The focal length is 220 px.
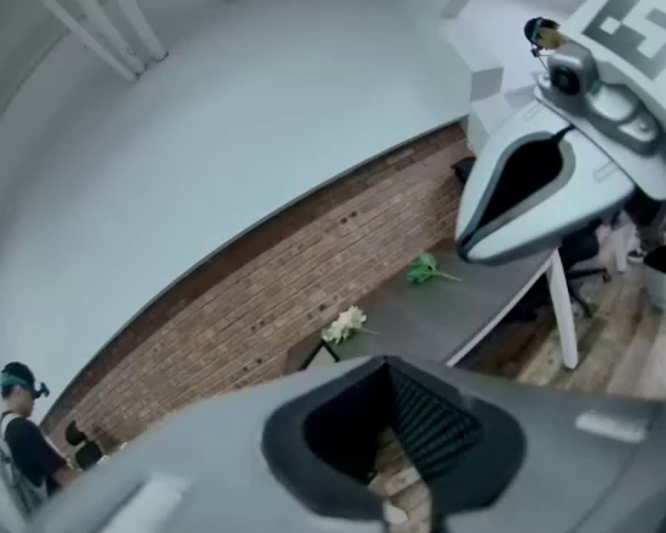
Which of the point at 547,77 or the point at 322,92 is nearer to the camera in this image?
the point at 547,77

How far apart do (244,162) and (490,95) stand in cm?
174.1

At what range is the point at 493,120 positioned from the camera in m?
1.071

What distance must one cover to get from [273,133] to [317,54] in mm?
619

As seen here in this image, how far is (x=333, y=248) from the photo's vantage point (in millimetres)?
1257

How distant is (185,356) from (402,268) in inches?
57.51

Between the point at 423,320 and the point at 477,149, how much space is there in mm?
1386

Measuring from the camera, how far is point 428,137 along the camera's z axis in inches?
48.94

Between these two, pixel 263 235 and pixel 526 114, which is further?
pixel 263 235

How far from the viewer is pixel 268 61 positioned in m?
0.982

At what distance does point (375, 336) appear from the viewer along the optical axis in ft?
2.668

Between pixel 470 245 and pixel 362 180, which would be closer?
pixel 470 245

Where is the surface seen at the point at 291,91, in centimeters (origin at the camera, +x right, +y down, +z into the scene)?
(-26.8, -96.9, 101.8)

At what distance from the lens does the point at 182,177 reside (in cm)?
102.2

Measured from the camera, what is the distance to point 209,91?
0.976 metres

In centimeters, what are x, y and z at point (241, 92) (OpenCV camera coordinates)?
(-55.3, -94.9, 99.5)

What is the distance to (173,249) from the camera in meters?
1.055

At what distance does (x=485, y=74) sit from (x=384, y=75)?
699 mm

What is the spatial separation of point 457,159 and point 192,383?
2.352m

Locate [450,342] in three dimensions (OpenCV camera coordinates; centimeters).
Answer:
(31.6, 21.6, 53.1)

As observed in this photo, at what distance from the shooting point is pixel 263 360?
1.273 meters
